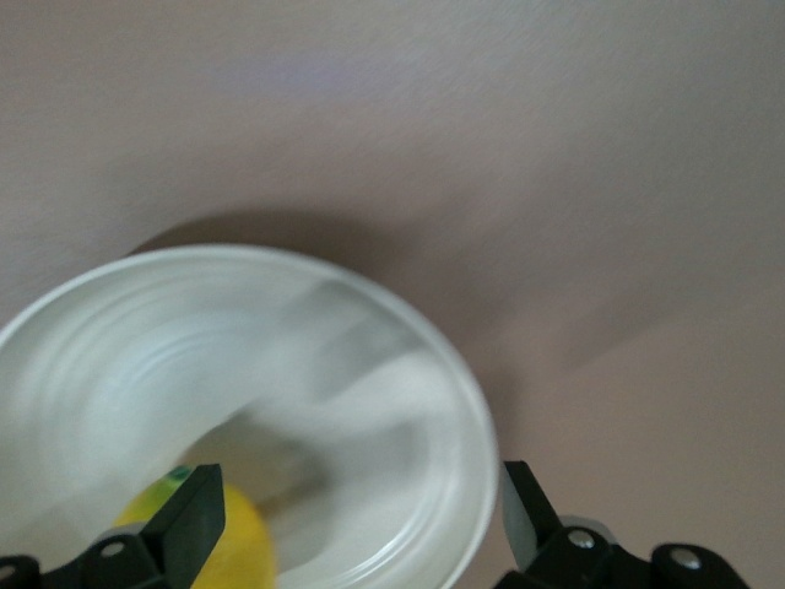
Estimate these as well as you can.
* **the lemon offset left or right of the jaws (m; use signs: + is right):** -0.05
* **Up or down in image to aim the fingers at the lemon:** down
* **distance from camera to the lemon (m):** 0.17
